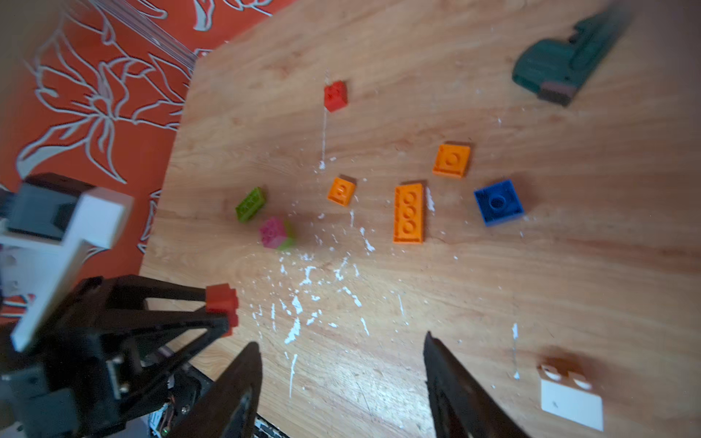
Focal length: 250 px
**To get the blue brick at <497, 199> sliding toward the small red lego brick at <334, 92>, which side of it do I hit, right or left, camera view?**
Right.

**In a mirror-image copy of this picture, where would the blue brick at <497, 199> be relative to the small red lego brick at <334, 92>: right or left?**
Left.

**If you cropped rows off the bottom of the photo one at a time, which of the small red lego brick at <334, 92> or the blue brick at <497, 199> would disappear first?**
The blue brick.

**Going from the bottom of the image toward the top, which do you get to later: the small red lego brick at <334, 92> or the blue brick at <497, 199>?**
The small red lego brick.

